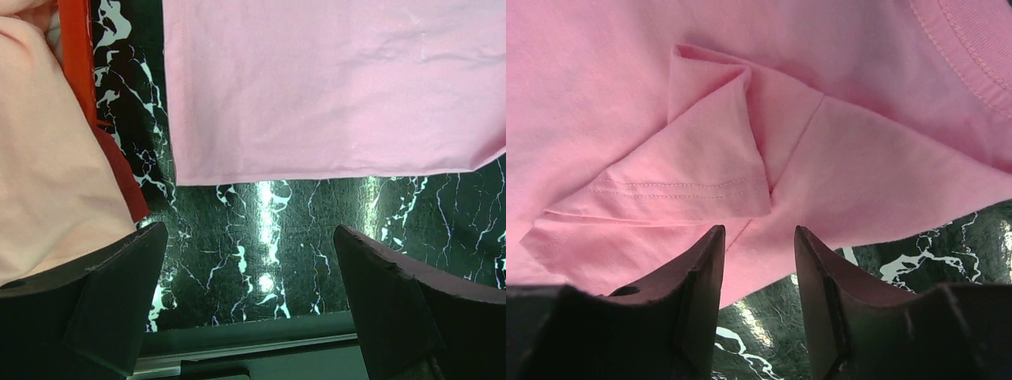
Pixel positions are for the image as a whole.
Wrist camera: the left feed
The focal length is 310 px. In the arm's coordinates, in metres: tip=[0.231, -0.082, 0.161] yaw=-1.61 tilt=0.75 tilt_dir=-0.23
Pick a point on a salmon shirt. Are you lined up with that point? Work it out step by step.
Salmon shirt: at (47, 158)
Where the gripper would land if it went straight down: (224, 192)
Gap right in the picture: about -0.117 m
Gap up in the picture: about 0.032 m
Picture right, in the arm's axes = (cos(yaw), sin(yaw)) = (cos(-1.61), sin(-1.61)) = (-0.039, -0.999)
Picture up, in the arm's axes = (-sin(yaw), cos(yaw)) = (0.999, -0.039)
Move = gap right * picture right + gap up * picture up = -0.117 * (-0.039, -0.999) + 0.032 * (0.999, -0.039) = (0.037, 0.116) m
Goal = tip + move = (0.231, -0.082) + (0.037, 0.116) = (0.268, 0.034) m
Distance to move = sqrt(0.037^2 + 0.116^2) = 0.122 m
Lined up (within 0.02 m)? 0.122 >= 0.02, so no
